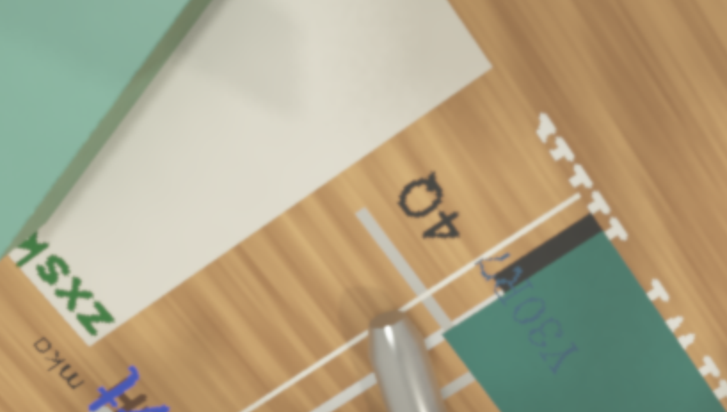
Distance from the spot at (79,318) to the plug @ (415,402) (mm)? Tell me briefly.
roughly 83 millimeters

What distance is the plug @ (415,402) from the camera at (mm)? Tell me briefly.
Estimated at 213 millimeters.

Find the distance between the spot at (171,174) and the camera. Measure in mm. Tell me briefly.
Maybe 214 millimeters.

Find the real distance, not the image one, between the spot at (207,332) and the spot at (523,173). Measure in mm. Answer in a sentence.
I'd say 85 millimeters.

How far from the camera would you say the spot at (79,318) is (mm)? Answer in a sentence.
That's 226 millimeters.

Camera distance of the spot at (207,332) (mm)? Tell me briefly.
About 226 millimeters.

